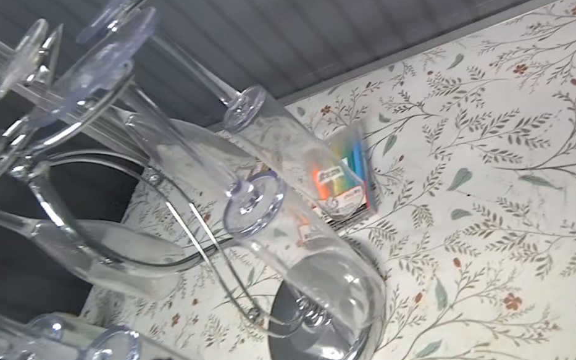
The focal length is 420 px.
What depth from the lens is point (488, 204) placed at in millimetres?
389

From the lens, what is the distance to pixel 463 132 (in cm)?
44.7

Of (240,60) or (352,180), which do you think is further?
(240,60)

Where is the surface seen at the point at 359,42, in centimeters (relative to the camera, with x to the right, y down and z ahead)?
(11.3, -20.3, 62.9)

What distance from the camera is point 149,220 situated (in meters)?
0.859

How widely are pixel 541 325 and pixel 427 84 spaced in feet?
1.028

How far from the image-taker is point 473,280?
1.212 ft

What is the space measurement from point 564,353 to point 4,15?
91.4cm

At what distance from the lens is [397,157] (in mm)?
502

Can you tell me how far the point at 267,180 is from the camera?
10.80 inches

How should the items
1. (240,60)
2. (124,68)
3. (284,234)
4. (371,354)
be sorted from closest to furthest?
(124,68), (284,234), (371,354), (240,60)

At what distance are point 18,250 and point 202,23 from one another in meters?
0.505

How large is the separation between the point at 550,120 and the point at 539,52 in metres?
0.093

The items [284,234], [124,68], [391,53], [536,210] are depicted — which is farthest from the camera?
[391,53]

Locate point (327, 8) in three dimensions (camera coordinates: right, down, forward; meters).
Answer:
(0.059, -0.234, 0.591)

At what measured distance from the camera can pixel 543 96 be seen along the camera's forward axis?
39.4 centimetres

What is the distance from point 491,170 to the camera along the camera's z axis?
1.317 feet

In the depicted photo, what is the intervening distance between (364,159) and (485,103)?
0.543ft

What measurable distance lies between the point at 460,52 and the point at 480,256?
267 mm

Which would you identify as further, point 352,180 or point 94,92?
point 352,180

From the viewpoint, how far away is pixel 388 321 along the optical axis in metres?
0.415

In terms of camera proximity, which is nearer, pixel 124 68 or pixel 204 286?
pixel 124 68

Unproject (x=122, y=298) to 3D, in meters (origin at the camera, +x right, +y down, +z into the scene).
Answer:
(-0.261, 0.180, 0.786)
